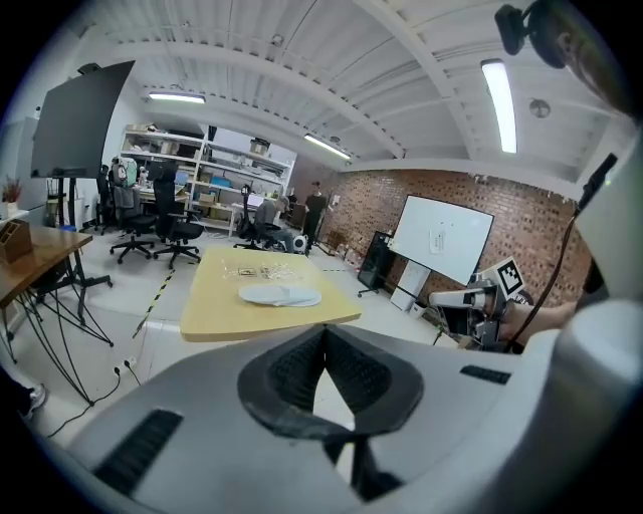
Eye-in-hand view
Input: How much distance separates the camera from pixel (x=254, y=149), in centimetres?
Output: 267.2 centimetres.
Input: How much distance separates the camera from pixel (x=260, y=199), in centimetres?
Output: 299.5 centimetres.
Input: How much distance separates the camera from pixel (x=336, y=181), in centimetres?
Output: 473.2 centimetres.
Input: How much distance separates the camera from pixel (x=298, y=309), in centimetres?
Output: 49.5 centimetres.
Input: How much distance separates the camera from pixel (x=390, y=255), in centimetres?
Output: 263.6 centimetres.
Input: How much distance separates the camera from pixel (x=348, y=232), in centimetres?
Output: 399.0 centimetres.
